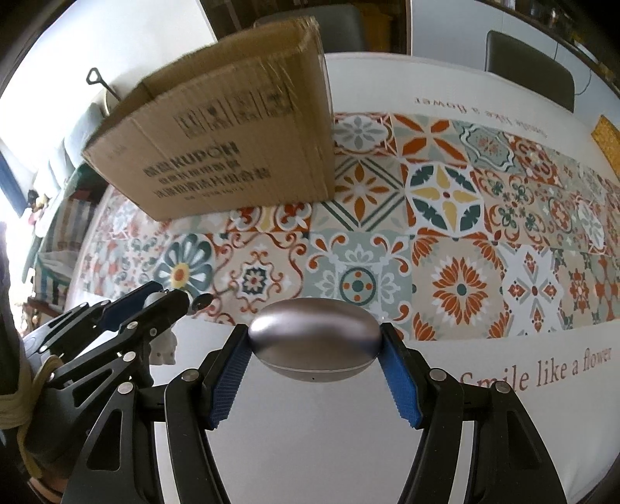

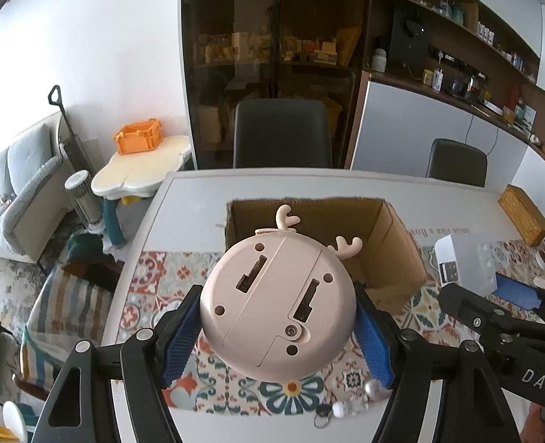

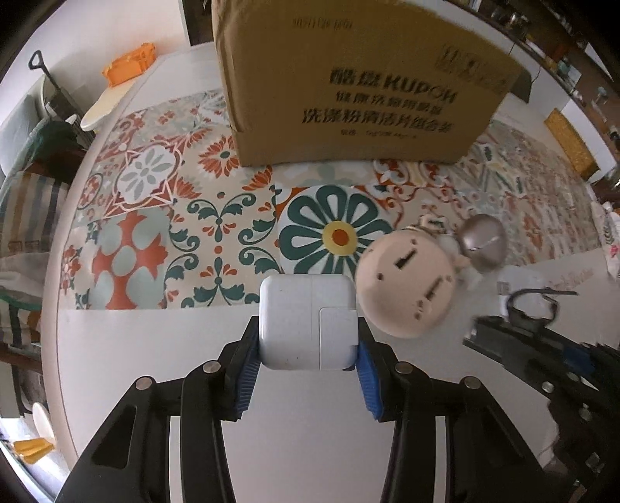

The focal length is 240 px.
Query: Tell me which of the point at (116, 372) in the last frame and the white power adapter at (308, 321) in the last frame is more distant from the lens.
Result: The point at (116, 372) in the last frame
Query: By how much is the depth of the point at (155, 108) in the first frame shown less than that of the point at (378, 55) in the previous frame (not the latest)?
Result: 81.6 cm
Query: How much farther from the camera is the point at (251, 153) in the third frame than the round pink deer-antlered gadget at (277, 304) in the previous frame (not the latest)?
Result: 8.1 cm
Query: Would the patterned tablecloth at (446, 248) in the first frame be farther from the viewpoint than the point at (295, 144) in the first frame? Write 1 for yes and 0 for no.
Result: 1
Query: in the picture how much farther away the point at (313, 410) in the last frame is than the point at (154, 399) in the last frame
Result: 7.7 cm
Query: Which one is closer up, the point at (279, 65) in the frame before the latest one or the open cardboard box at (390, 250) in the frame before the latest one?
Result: The open cardboard box at (390, 250) in the frame before the latest one
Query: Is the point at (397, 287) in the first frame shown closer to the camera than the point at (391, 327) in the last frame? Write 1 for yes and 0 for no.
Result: 0
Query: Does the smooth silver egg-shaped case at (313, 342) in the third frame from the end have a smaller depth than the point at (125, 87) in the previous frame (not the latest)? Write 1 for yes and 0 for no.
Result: 1
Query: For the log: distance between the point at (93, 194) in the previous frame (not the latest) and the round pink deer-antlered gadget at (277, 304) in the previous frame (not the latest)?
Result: 154.7 cm
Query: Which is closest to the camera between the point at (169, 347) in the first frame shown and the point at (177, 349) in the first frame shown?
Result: The point at (169, 347) in the first frame shown
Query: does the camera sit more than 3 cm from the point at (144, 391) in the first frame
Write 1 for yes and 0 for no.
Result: 1
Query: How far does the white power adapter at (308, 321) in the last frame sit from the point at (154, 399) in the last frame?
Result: 7.2 cm
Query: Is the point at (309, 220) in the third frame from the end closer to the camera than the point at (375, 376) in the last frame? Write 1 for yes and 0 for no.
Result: 0
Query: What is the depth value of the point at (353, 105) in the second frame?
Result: 104.2 cm
